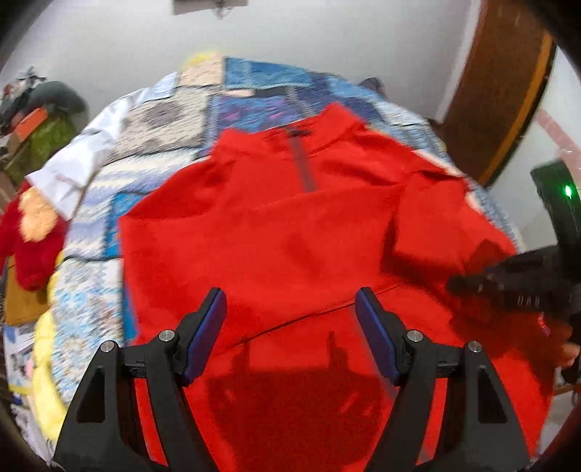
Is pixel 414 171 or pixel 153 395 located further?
pixel 414 171

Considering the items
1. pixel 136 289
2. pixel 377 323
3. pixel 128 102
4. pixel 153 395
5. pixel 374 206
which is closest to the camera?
pixel 153 395

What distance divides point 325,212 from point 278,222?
0.199 feet

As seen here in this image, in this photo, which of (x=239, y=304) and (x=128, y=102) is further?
(x=128, y=102)

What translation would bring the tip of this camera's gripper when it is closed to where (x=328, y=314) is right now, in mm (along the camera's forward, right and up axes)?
(80, 37, -46)

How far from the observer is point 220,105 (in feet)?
1.503

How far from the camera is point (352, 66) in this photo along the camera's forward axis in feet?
4.027

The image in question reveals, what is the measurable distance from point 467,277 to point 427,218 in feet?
0.278

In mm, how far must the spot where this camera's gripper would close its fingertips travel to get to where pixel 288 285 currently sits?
108

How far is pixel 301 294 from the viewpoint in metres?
0.229

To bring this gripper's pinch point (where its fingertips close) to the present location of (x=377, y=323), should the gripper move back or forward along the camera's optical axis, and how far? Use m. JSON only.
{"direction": "back", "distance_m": 0.049}

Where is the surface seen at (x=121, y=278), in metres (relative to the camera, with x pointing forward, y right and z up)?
(0.212, -0.209, -0.056)

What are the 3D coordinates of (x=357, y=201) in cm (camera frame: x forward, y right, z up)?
(28.3, 8.8, 4.2)

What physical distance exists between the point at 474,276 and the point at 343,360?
0.486 ft

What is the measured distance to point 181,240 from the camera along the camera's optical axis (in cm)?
26.6

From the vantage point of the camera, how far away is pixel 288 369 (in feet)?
0.599

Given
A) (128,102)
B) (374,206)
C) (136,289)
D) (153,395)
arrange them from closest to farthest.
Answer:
(153,395)
(136,289)
(374,206)
(128,102)

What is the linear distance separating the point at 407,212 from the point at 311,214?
118mm

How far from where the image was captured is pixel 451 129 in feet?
5.290

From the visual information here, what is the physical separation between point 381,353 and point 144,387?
236 millimetres

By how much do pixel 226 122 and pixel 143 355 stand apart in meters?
0.476

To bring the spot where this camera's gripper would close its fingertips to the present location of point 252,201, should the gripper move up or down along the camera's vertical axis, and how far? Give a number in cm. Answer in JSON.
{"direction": "up", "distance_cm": 7.8}

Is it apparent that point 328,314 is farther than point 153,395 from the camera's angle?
Yes

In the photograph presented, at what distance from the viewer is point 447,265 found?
0.606ft

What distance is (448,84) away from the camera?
1.409 meters

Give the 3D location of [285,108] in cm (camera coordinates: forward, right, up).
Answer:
(42.2, -1.3, 26.8)

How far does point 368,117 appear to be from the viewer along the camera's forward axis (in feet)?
1.455
